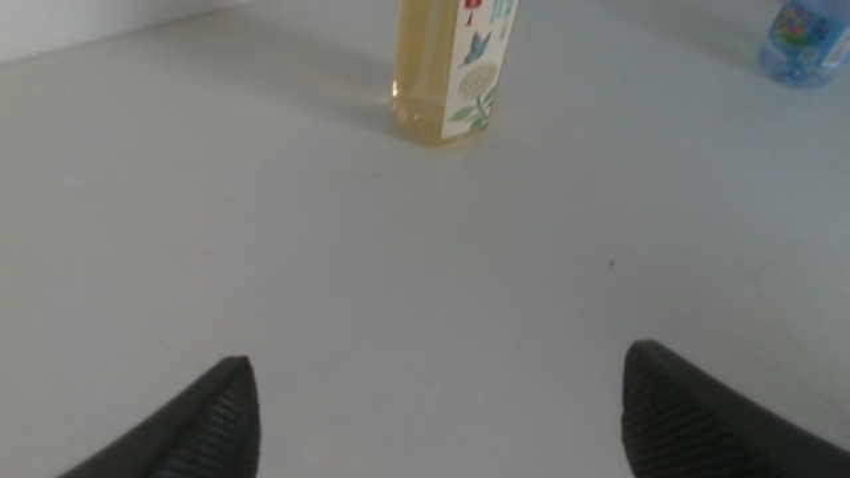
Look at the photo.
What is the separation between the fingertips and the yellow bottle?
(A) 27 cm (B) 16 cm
(A) 27 cm
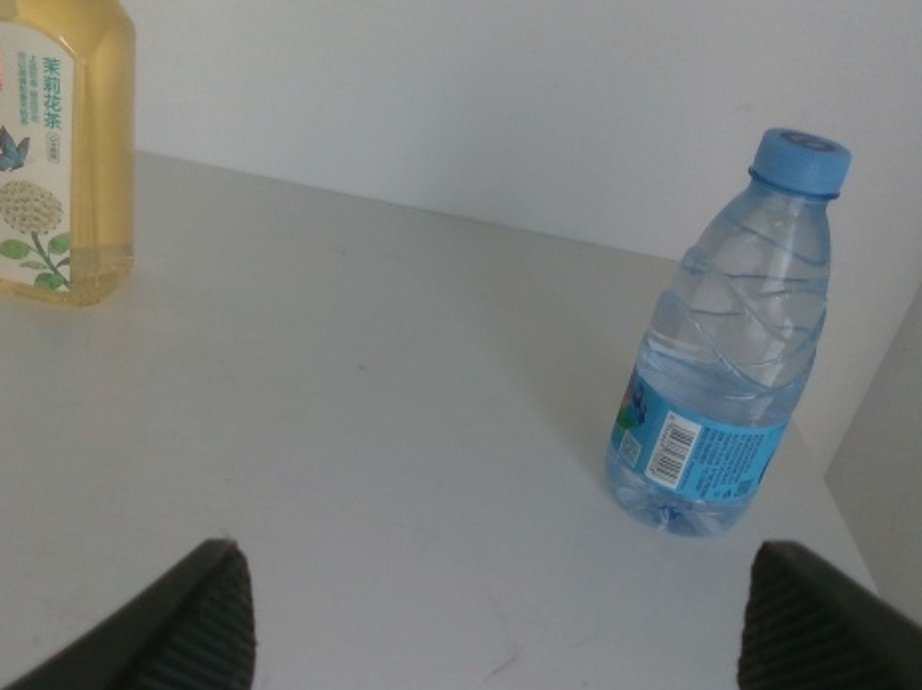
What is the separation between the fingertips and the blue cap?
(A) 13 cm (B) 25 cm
(B) 25 cm
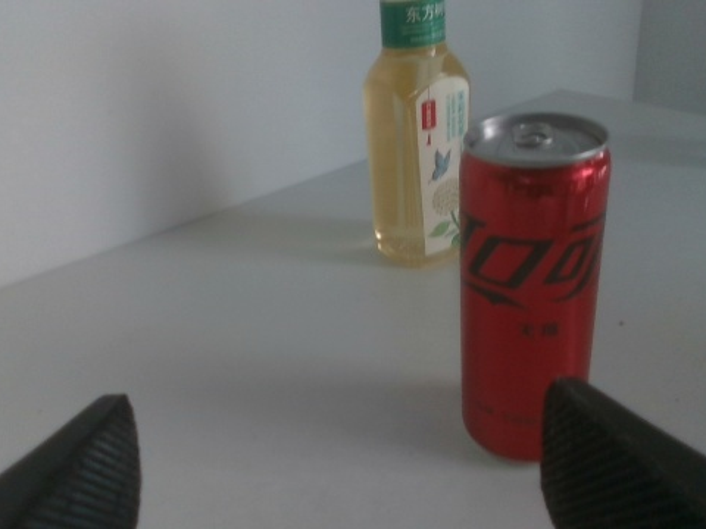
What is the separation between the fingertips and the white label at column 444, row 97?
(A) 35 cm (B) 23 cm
(A) 35 cm
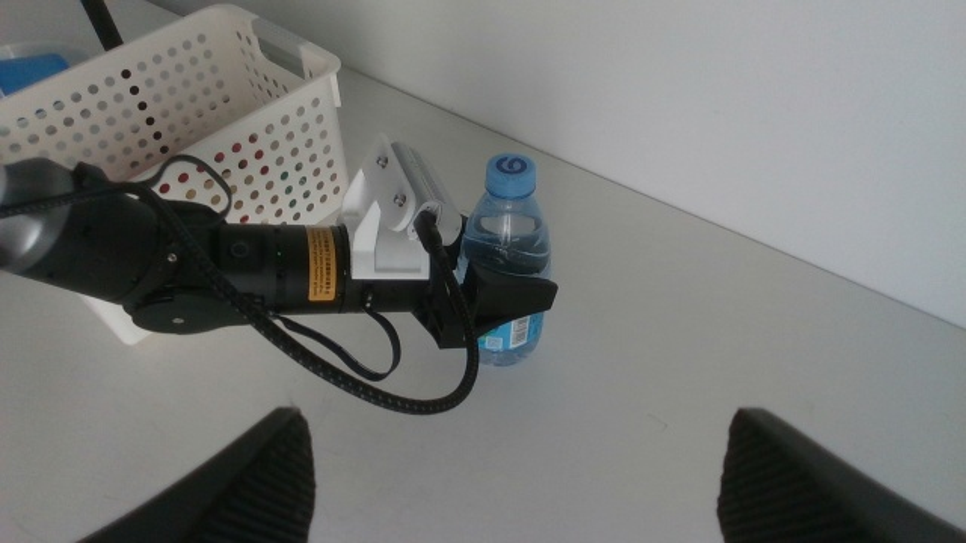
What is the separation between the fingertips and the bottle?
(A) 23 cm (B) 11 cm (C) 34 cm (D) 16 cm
(C) 34 cm
